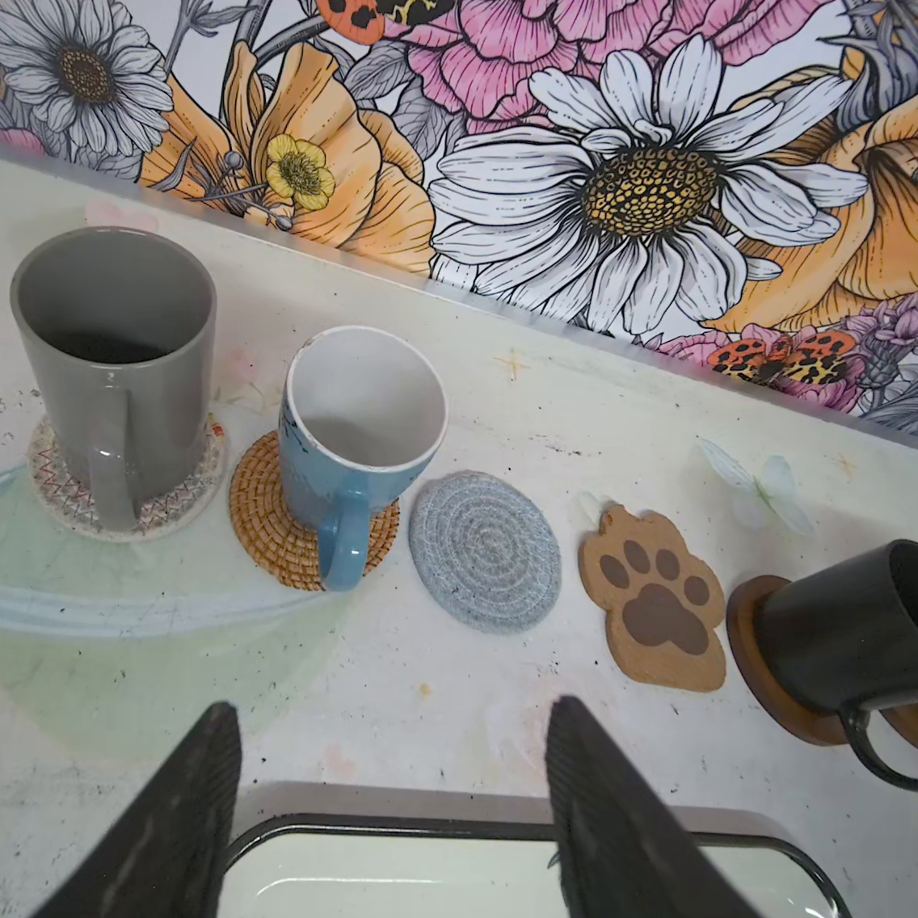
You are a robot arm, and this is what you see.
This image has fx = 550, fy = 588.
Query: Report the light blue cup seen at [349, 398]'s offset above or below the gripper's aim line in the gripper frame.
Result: down: 4.1 centimeters
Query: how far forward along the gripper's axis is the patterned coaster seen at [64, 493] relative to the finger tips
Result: 19.2 centimeters
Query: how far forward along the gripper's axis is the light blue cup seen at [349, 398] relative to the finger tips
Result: 22.5 centimeters
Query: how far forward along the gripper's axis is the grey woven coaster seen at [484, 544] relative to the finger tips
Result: 23.2 centimeters
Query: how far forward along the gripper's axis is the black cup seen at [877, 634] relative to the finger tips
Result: 16.9 centimeters
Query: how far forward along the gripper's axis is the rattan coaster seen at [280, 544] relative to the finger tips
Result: 19.9 centimeters
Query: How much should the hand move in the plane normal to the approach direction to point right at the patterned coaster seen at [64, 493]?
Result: left: 17.9 centimeters / down: 7.8 centimeters
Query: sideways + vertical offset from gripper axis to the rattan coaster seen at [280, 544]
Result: left: 6.7 centimeters / down: 11.7 centimeters
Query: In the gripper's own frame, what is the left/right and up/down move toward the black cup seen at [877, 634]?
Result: right: 28.5 centimeters / down: 15.9 centimeters
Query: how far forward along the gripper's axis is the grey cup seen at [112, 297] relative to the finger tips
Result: 20.9 centimeters
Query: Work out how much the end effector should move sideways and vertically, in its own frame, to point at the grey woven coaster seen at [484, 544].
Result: right: 6.2 centimeters / down: 14.4 centimeters
